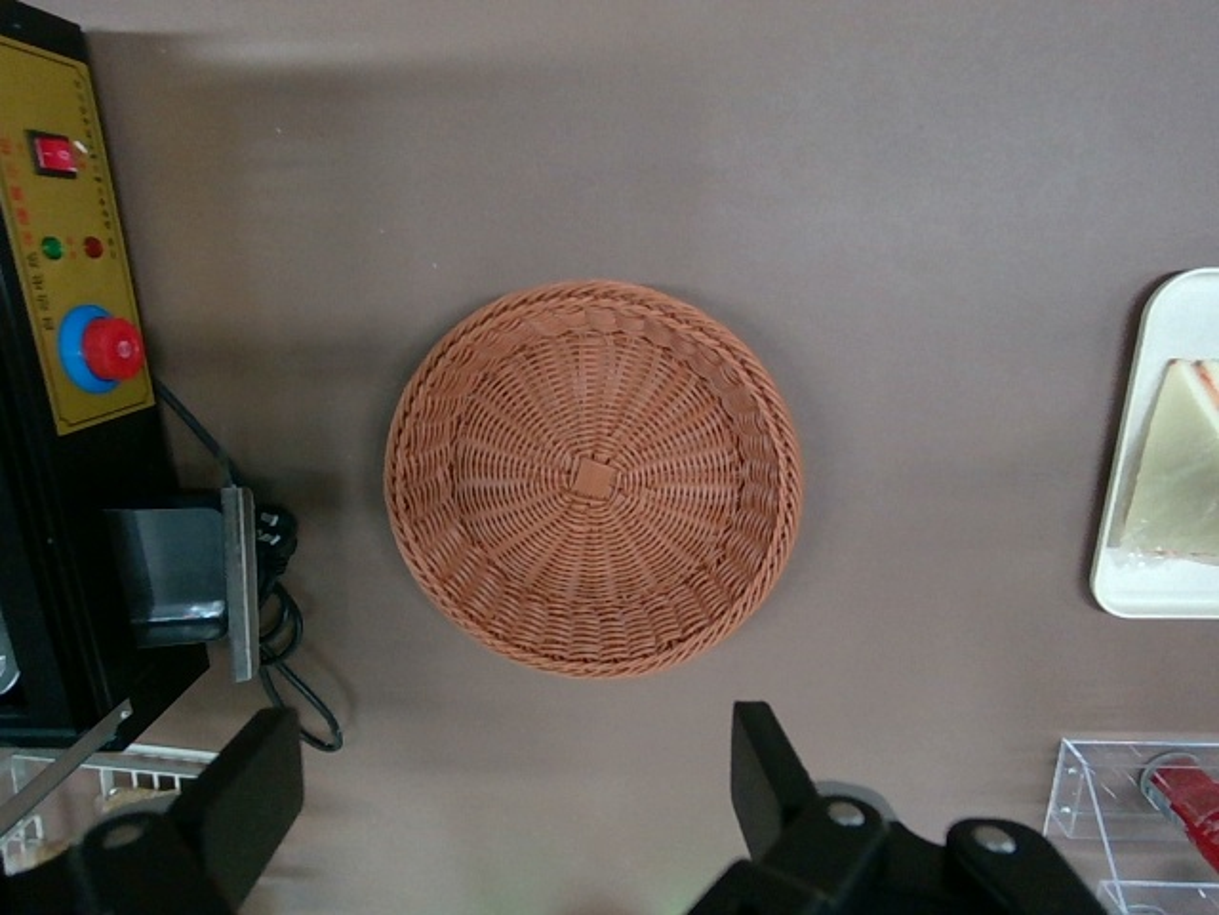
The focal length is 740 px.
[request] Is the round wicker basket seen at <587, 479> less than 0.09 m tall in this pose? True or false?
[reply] True.
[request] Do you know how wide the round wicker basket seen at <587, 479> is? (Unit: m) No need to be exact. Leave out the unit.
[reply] 0.29
